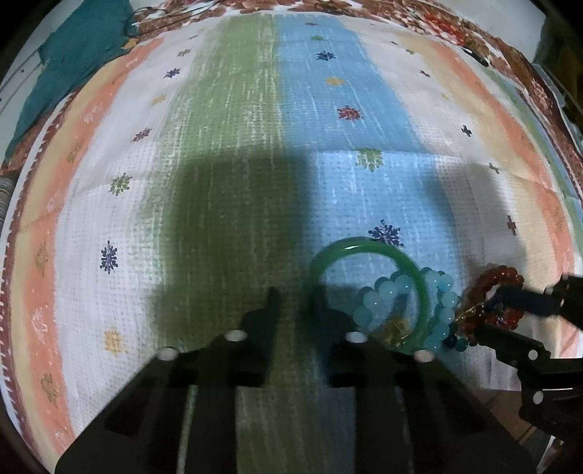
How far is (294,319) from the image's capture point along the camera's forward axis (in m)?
0.115

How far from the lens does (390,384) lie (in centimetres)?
5.5

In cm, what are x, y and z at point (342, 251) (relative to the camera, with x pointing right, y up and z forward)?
(2.7, -0.6, 12.8)

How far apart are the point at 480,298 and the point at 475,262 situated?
0.027 m

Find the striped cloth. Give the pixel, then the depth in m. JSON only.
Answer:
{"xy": [255, 146], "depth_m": 0.149}

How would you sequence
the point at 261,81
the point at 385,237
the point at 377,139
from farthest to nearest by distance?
the point at 261,81 > the point at 377,139 > the point at 385,237

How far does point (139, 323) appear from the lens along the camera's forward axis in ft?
0.348

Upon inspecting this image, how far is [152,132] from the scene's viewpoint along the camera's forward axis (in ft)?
0.502

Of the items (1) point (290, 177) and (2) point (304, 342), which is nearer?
(2) point (304, 342)

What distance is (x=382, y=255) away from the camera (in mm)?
128

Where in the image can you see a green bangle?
[368, 248]

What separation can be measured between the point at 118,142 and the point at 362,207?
0.226m

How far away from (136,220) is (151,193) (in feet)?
0.073

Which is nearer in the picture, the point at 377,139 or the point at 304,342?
the point at 304,342

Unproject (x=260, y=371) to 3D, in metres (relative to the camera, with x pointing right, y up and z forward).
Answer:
(-0.012, -0.044, 0.066)

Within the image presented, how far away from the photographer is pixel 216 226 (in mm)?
128

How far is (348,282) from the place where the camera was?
12.3cm

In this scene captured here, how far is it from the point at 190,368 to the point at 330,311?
0.065 metres

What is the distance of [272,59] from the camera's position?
0.630ft
